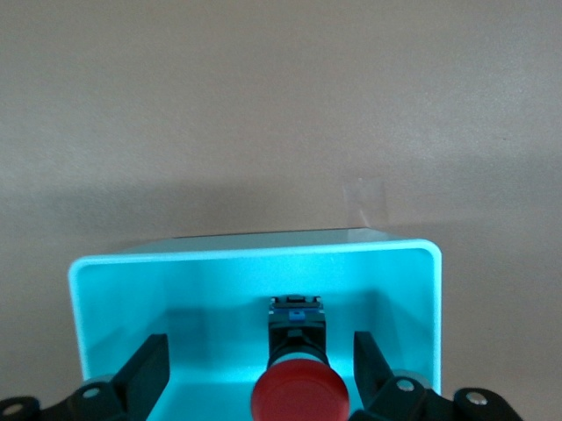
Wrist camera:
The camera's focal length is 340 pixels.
- What is the distance between the camera and the red button @ 300,390 (millimetres)? Number only.
= 137
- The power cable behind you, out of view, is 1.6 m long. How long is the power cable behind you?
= The power cable is 1.6 m long.
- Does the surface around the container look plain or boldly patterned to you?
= Plain, with no bold pattern.
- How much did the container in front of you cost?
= Can't tell from the photo.
- If I'm looking through this camera, how far away is pixel 43,236 (millimetres)? Number only.
= 207
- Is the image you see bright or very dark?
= Fairly bright, with soft shadows.
